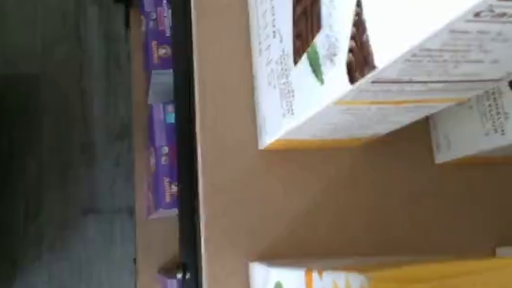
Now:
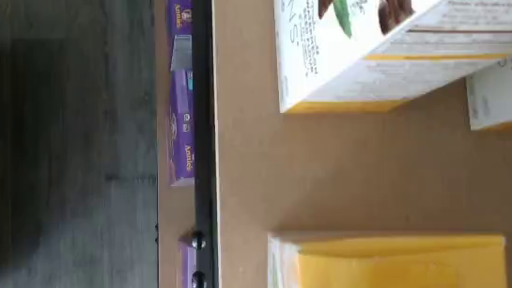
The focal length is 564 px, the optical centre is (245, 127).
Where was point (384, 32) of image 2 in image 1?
[351, 82]
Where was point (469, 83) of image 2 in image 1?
[432, 120]
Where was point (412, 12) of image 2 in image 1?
[375, 67]
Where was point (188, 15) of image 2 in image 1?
[164, 51]
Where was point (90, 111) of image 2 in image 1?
[67, 145]
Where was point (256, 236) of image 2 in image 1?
[239, 267]
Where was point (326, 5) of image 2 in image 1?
[300, 54]
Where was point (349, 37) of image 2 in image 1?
[321, 84]
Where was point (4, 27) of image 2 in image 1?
out of view
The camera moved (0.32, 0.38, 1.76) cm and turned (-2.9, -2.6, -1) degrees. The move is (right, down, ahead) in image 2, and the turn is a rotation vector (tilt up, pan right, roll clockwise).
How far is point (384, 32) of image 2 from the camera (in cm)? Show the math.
In image 1: (351, 82)
Lens distortion: small
Corrected for the turn = (351, 82) rotated by (2.9, 2.6, 1) degrees = (379, 55)
Disparity in y = 55 − 32 = 23 px
Pixels from centre = 55 − 127 = -72 px
Depth = (focal length × move down − pixels from centre × move ahead) / disparity = (564 × 0.38 − (-72) × 1.76) / 23 = (214.32 − (-126.72)) / 23 = 341.04 / 23 = 14.8 cm
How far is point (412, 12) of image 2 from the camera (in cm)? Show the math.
In image 1: (375, 67)
Lens distortion: small
Corrected for the turn = (375, 67) rotated by (2.9, 2.6, 1) degrees = (405, 40)
Disparity in y = 40 − 12 = 28 px
Pixels from centre = 40 − 127 = -87 px
Depth = (focal length × move down − pixels from centre × move ahead) / disparity = (564 × 0.38 − (-87) × 1.76) / 28 = (214.32 − (-153.12)) / 28 = 367.44 / 28 = 13.1 cm
